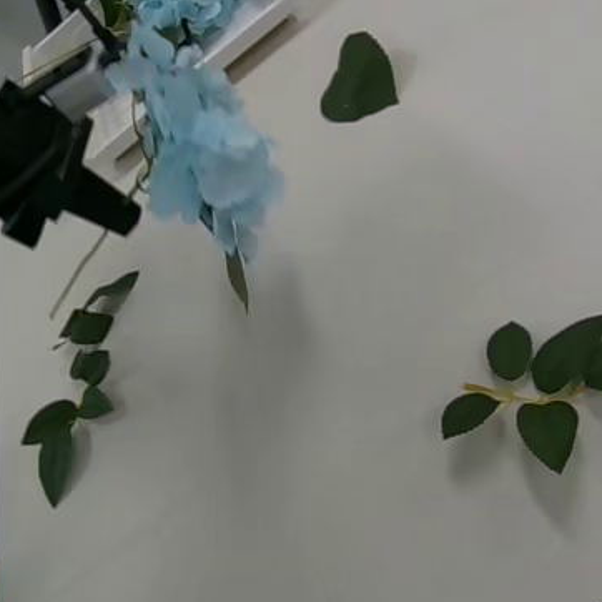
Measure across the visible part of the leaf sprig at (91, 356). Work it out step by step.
Actual span: about 23.2 cm
Endpoints: (44, 489), (121, 276)
Span in the image = sqrt((121 - 44)^2 + (489 - 276)^2) = 226 px
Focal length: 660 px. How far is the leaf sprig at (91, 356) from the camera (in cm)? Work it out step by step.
Depth = focal length * actual span / span in the image = 660 * 23.2 / 226 = 67.8 cm
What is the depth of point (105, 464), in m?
0.568
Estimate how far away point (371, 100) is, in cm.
62.9
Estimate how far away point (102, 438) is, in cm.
58.8
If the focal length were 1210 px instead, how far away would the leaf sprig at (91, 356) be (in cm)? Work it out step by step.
Depth = focal length * actual span / span in the image = 1210 * 23.2 / 226 = 124.2 cm
